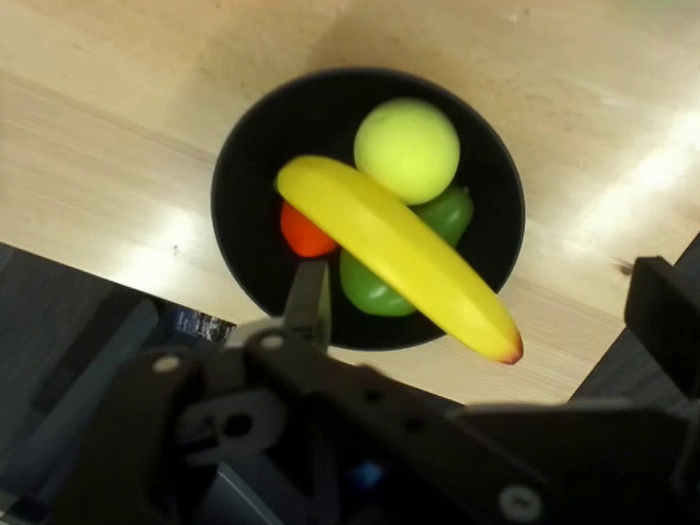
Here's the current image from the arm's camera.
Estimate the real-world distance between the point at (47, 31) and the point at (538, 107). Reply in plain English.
Straight-line distance, the point at (47, 31) to the point at (538, 107): 12.3 inches.
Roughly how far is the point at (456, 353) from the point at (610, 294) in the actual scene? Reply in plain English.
Measured in 3D, the distance from the point at (456, 353) to the point at (610, 294) is 5.0 inches.
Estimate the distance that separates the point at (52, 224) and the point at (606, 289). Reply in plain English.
In the real scene, the point at (52, 224) and the point at (606, 289) are separated by 16.4 inches, point to point.
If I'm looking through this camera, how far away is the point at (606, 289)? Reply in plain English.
In camera coordinates, the point at (606, 289) has a depth of 15.4 inches.
